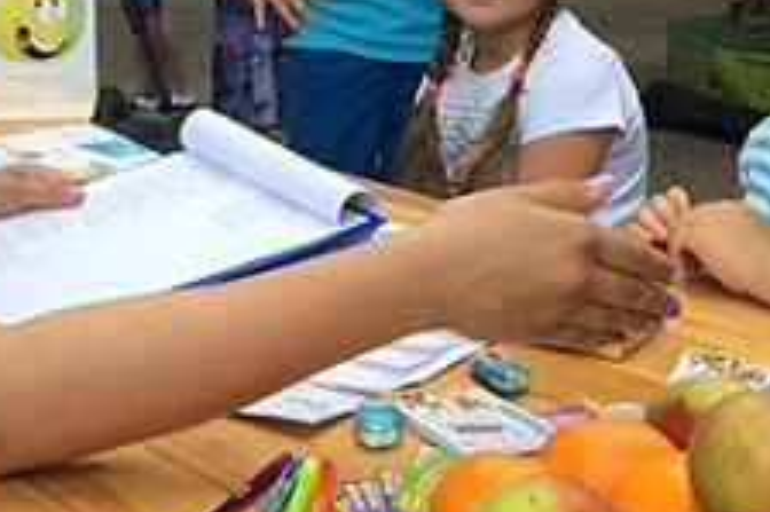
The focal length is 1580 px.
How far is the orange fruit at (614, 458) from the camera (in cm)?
94.3
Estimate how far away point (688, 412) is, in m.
1.031
